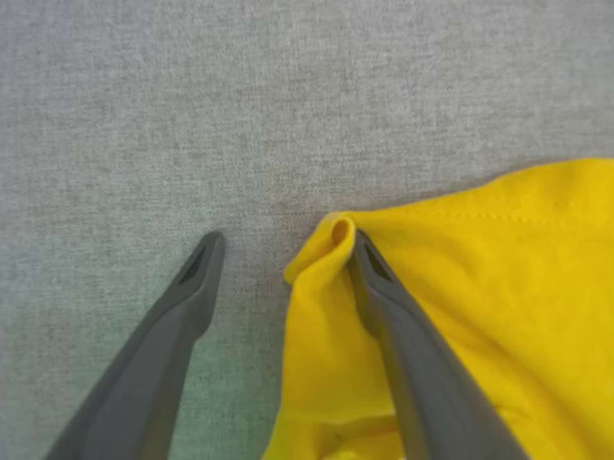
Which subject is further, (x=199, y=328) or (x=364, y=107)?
(x=364, y=107)

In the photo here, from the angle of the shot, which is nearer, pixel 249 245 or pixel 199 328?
pixel 199 328

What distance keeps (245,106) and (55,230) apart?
83 mm

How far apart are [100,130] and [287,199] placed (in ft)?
0.235

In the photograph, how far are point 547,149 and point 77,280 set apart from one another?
0.175 metres

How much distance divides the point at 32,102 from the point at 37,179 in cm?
2.8

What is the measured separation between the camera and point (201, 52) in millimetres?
103

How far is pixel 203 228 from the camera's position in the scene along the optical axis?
4.27 inches

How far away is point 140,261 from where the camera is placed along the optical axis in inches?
4.23

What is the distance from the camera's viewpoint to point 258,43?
104mm

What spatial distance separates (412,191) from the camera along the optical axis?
11.4 centimetres

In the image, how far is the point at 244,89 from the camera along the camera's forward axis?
0.346 ft

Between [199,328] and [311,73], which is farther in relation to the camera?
[311,73]

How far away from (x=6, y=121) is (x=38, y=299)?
0.217 ft

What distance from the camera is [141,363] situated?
0.060 meters

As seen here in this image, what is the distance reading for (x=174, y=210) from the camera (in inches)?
4.22

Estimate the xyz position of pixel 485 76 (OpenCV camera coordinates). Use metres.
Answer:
(0.062, -0.054, 0.112)

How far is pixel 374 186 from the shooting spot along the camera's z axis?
11.3 cm

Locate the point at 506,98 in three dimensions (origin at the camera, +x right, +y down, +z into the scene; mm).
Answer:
(69, -46, 112)

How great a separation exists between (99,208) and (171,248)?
0.098 feet

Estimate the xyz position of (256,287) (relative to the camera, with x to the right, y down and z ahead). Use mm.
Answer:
(-18, 21, 112)
